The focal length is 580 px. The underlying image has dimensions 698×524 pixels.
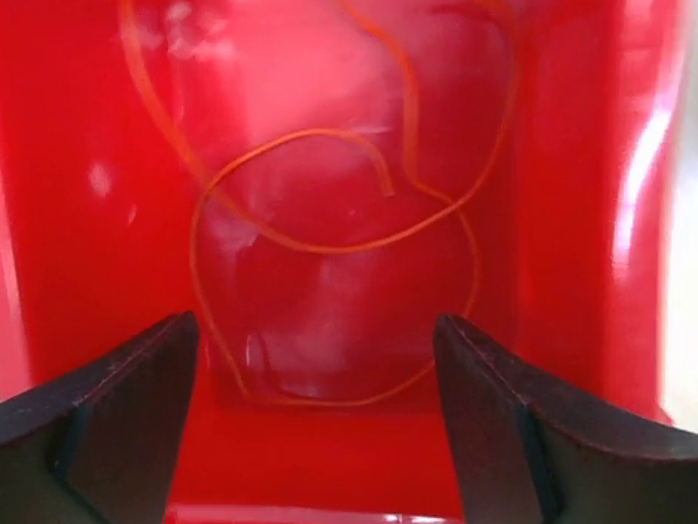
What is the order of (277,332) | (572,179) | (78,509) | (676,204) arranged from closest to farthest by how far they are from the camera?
(78,509) → (572,179) → (676,204) → (277,332)

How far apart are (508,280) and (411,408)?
5.1 cm

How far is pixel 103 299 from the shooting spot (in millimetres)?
153

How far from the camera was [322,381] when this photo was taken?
0.188m

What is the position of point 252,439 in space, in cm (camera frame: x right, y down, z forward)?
(-3.0, 5.6, 18.1)

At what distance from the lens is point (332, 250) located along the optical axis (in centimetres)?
17.6

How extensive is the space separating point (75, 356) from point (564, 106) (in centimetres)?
13.5

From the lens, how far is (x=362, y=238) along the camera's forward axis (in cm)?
17.4

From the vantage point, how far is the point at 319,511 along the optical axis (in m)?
0.160

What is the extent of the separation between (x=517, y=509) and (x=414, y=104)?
0.112m

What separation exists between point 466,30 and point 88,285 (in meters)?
0.120

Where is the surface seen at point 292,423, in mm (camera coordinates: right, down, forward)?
(-18, 52, 186)

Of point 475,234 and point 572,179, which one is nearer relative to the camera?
point 572,179

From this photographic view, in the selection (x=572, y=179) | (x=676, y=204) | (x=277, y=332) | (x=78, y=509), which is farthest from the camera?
(x=277, y=332)

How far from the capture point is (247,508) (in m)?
0.161

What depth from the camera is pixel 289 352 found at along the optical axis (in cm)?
18.7

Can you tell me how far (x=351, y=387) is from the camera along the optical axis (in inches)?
7.35

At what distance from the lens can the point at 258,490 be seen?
0.543 feet

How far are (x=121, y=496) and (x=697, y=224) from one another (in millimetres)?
157

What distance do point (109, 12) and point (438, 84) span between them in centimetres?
9.0

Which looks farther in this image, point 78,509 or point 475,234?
point 475,234

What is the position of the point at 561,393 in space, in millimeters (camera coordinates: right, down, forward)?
(33, 21, 91)
